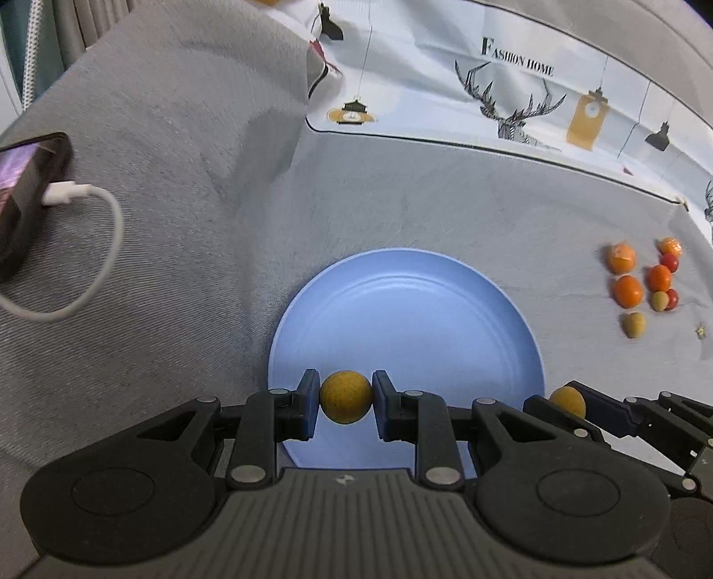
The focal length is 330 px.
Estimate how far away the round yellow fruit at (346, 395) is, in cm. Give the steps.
Real size ≈ 2.2 cm
Opposite edges: (346, 370), (346, 424)
Size in the image = 424 − 370 = 54 px
Distance from the camera = focal length × real size / size in the image = 330 × 2.2 / 54 = 13.4 cm
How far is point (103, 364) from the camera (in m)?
0.115
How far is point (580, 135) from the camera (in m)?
0.410
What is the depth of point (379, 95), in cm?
41.3
